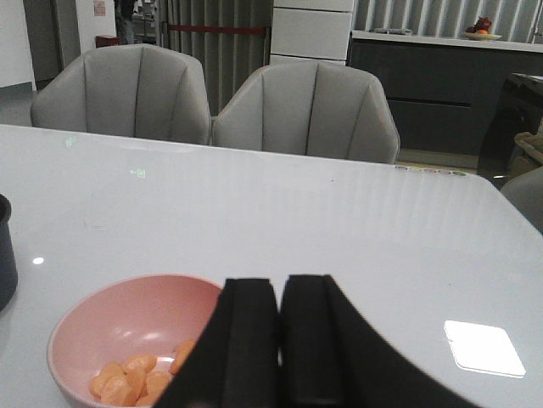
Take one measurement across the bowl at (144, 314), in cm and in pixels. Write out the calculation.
Actual span ~ 13.7 cm
Opposite edges: (54, 378), (209, 281)
Apparent span = sqrt((209 - 54)**2 + (378 - 281)**2) = 183 px
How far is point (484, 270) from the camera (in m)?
0.513
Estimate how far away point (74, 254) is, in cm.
48.5
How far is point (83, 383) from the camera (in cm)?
30.0
